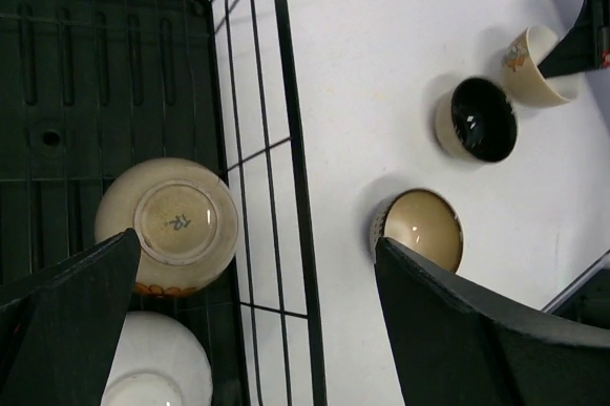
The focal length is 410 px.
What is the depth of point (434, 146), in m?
0.548
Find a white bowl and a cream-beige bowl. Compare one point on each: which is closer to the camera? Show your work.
White bowl: pixel (155, 400), depth ≈ 26.4 cm
Cream-beige bowl: pixel (180, 208), depth ≈ 29.0 cm
Comparison: 26.4 < 29.0
Answer: white bowl
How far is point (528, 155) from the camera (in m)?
0.618
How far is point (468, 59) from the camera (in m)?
0.598
